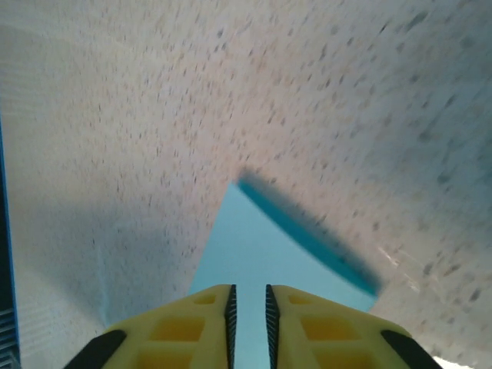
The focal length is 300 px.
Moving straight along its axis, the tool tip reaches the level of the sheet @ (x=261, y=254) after 0.068 m.
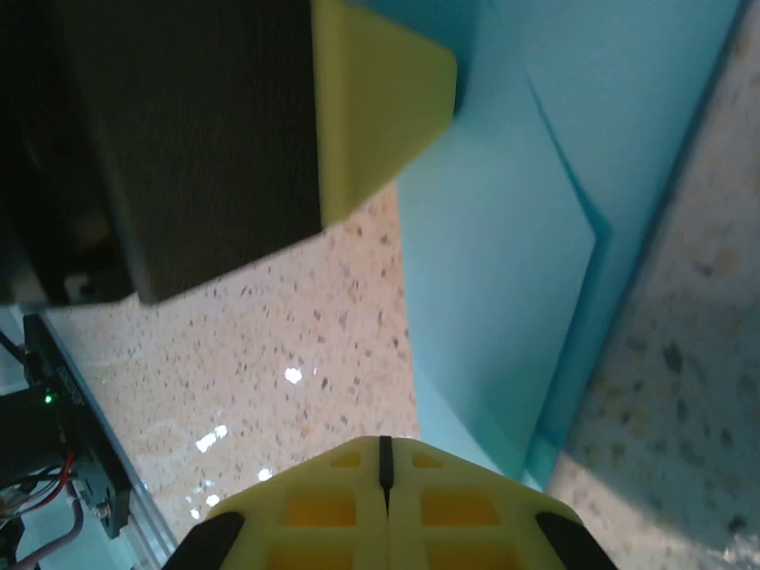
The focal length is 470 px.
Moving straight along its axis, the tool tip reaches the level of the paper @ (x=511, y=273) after 0.020 m.
